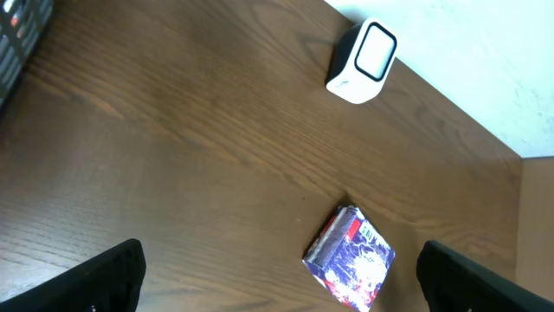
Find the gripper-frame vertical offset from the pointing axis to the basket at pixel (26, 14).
The up/down move of the end effector in its own frame that lines it up with the basket at pixel (26, 14) is 3.0 in up.
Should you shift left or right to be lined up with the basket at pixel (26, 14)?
To bring the tool in line with the basket at pixel (26, 14), nudge it left.
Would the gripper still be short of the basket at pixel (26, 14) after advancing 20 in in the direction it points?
no
